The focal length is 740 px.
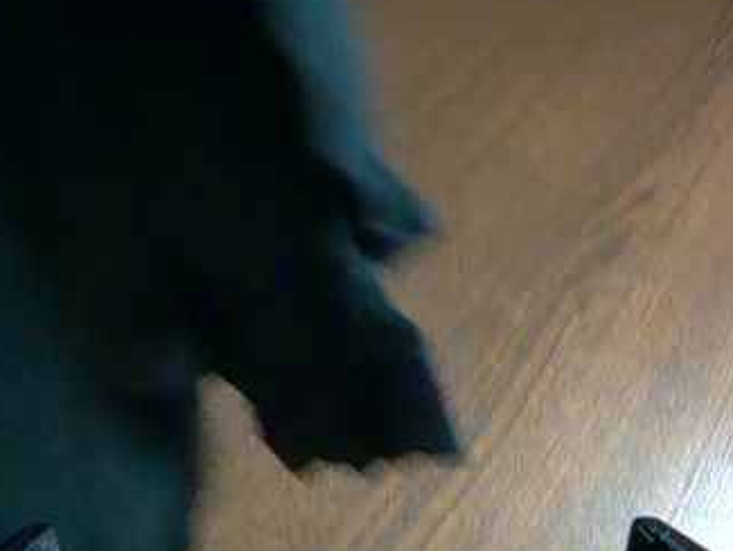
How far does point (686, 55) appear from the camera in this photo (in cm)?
49.9

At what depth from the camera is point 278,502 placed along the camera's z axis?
28.4 centimetres

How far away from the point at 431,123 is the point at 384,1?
0.435 feet

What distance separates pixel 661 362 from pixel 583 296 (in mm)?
48

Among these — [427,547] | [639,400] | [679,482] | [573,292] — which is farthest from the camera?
[573,292]

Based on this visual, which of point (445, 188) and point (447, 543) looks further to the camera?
point (445, 188)

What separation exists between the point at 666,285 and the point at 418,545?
18.7 centimetres

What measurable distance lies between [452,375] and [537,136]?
0.178 m

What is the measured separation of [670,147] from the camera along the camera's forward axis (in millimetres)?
438

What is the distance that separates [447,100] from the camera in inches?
17.81

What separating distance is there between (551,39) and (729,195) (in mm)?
163

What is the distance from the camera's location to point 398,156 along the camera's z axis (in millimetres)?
416

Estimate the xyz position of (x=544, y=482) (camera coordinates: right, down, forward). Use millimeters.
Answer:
(72, 84, 297)

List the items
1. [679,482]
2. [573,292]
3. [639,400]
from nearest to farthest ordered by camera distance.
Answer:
[679,482], [639,400], [573,292]

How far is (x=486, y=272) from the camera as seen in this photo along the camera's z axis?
0.366 meters

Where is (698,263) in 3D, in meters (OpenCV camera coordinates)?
(0.170, -0.006, 0.381)

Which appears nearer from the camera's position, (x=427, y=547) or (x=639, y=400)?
(x=427, y=547)

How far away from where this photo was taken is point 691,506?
0.295 metres

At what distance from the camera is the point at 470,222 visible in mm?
388

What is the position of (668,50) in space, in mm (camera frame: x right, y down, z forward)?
(203, -151, 502)

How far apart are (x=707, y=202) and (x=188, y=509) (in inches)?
12.49

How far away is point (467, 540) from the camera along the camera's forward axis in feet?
0.916

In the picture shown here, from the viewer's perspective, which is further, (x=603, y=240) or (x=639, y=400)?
(x=603, y=240)
